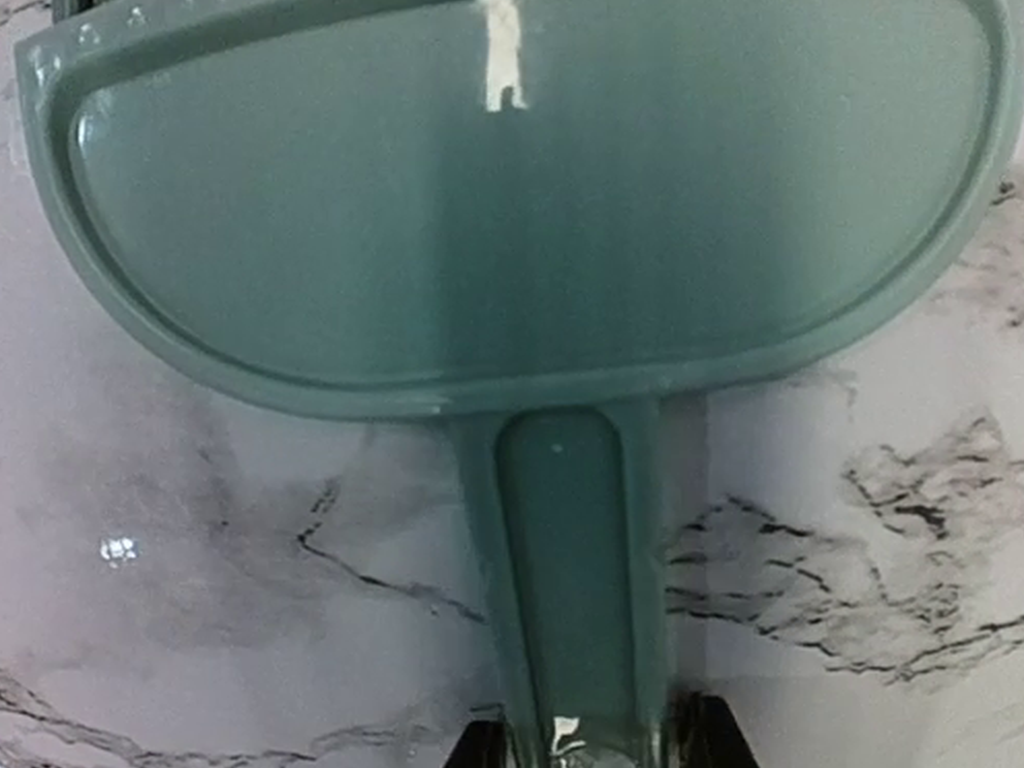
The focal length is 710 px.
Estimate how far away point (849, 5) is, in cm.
6.6
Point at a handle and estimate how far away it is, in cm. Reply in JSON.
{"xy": [560, 484], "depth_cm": 8.2}
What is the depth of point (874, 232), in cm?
7.3
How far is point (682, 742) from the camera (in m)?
0.095
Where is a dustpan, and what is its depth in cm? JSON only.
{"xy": [527, 174], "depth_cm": 7.1}
